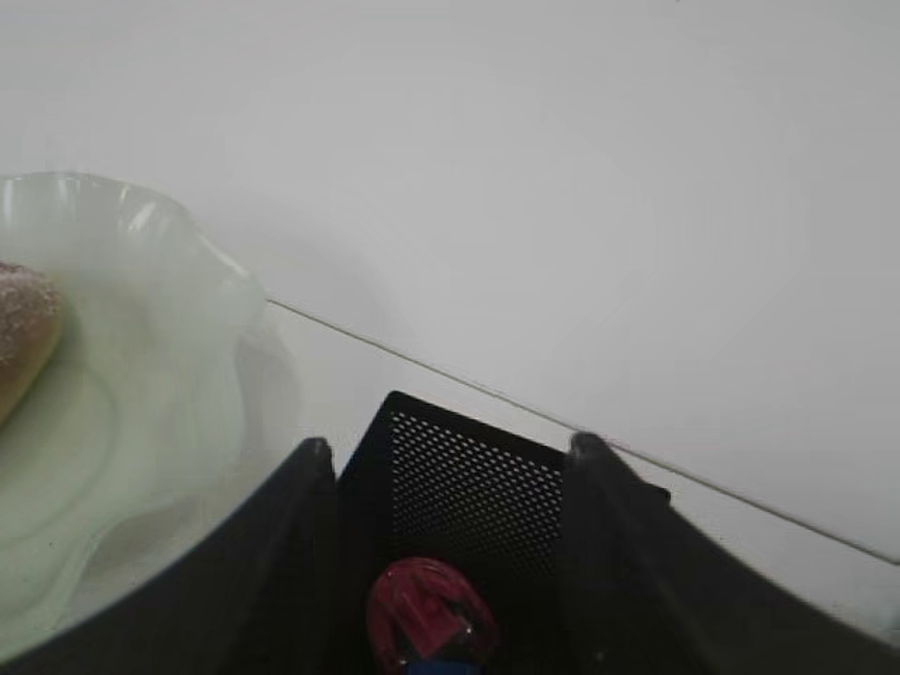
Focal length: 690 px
- the red pencil sharpener/the holder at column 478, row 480 closer to jaws: the holder
